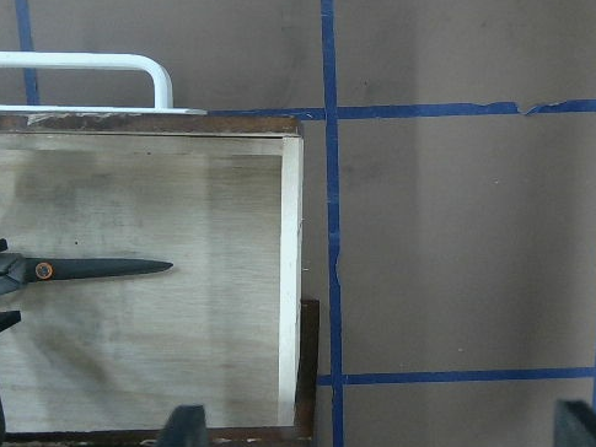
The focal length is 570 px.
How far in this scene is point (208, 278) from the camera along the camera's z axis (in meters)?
0.362

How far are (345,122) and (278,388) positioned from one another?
21.7cm

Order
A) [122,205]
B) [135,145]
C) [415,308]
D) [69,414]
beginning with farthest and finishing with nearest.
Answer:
[415,308], [69,414], [122,205], [135,145]

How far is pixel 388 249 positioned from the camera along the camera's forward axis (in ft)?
1.597

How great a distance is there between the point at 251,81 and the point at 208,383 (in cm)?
23.6

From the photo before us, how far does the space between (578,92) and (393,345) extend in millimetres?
266

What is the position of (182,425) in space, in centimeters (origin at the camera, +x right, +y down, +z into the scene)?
(-2.7, 4.7, 13.5)

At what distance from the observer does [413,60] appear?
44.8 cm

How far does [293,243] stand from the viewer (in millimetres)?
343

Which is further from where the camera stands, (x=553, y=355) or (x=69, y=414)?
(x=553, y=355)

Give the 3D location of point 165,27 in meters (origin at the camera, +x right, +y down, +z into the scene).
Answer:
(-0.105, -0.156, 0.455)

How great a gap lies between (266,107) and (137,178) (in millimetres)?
148

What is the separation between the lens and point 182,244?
360 millimetres

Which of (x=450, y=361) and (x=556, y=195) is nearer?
(x=556, y=195)

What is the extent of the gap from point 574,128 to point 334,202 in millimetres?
208

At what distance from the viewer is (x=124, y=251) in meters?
0.363

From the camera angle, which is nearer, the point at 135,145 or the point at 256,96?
the point at 135,145

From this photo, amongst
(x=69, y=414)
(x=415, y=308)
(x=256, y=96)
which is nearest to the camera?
(x=69, y=414)

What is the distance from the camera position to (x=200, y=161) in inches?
13.81

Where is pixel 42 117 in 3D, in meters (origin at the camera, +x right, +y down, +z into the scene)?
(-0.129, -0.054, 0.295)

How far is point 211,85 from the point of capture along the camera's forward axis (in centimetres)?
46.4

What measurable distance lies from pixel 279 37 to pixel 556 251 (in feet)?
0.967

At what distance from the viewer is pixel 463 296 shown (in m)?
0.493
